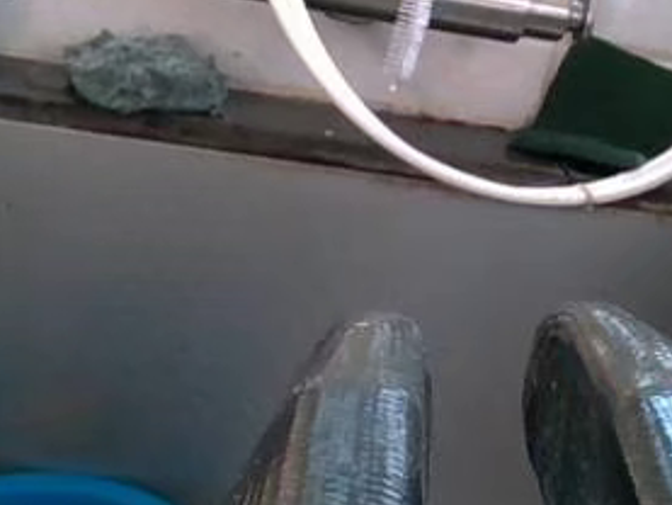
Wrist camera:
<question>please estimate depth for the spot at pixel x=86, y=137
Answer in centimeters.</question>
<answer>Close to 39.6cm.</answer>
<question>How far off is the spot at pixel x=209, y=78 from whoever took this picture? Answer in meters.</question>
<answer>That's 0.418m.</answer>
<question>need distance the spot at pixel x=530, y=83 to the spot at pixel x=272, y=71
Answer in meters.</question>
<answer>It's about 0.121m.</answer>
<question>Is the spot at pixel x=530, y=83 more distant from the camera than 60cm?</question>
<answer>Nope.</answer>
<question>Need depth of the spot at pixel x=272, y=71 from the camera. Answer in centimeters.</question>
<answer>The camera is 45.3cm from the spot at pixel x=272, y=71.</answer>
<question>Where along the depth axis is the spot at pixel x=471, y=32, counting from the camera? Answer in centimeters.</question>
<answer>It's 40.0cm away.</answer>
